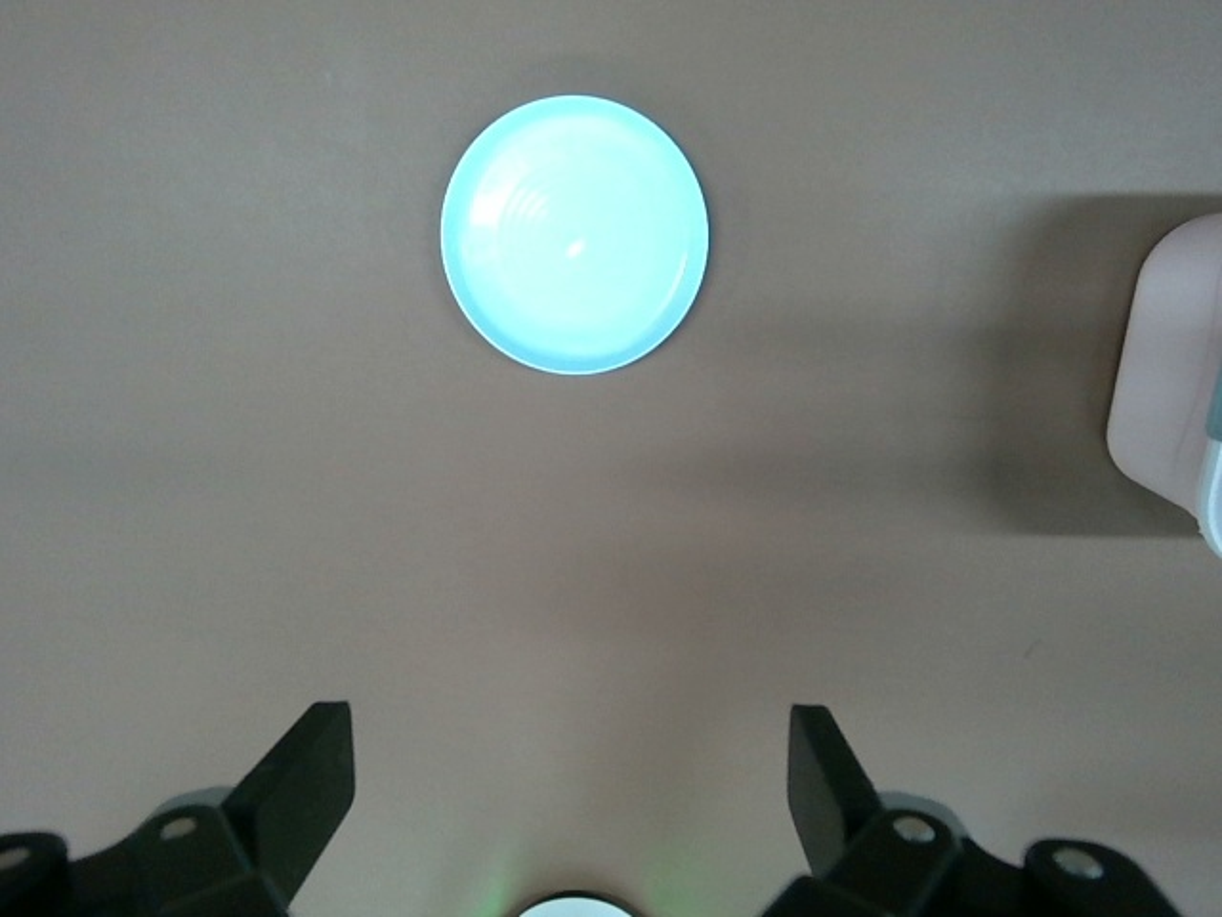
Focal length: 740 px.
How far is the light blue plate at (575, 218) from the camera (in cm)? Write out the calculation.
Actual span: about 18.6 cm
Edges: (574, 96), (574, 373)
Span in pixels = 373 - 96 = 277 px
Distance = focal length * actual span / span in pixels = 740 * 18.6 / 277 = 49.7 cm
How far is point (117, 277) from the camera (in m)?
0.536
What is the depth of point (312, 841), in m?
0.131
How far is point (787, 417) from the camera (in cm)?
56.3
